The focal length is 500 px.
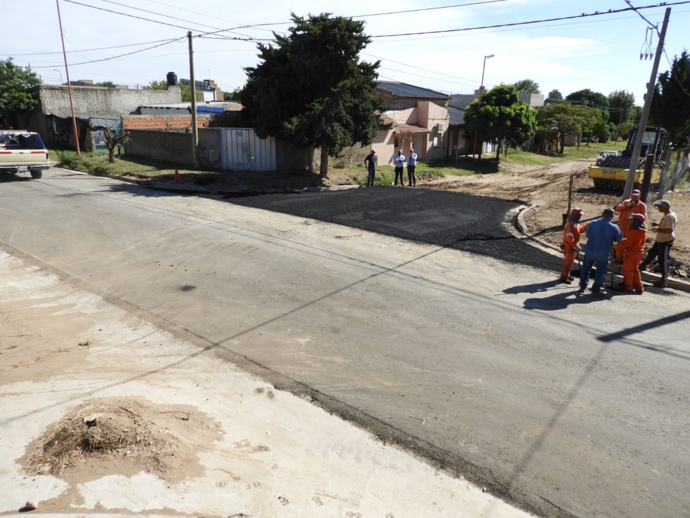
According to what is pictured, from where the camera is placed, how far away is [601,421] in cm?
522

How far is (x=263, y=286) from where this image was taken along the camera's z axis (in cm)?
903

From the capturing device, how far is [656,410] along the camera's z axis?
5445 millimetres

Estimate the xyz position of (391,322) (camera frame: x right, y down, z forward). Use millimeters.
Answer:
(702, 964, 7613)

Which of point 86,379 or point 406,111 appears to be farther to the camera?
point 406,111

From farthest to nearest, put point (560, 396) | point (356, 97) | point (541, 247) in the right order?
point (356, 97) → point (541, 247) → point (560, 396)

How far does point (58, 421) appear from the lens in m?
4.78

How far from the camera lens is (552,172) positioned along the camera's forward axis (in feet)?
108

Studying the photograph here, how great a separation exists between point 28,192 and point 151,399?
49.7 feet

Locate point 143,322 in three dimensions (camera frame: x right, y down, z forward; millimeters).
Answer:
(-3055, 965, 7617)

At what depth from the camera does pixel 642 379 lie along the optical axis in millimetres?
6090

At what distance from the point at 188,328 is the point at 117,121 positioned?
3021cm

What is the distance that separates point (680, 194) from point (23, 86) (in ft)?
120

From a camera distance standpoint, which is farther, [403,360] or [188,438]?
[403,360]

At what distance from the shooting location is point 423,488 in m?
4.28

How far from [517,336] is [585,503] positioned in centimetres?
325

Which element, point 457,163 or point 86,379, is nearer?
point 86,379

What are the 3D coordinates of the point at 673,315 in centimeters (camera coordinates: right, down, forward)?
(542, 94, 827)

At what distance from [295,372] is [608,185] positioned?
19736mm

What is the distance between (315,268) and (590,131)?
59.9 metres

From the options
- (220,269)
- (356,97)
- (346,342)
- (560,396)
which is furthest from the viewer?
(356,97)

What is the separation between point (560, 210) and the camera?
1647 centimetres

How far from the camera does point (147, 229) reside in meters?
12.6
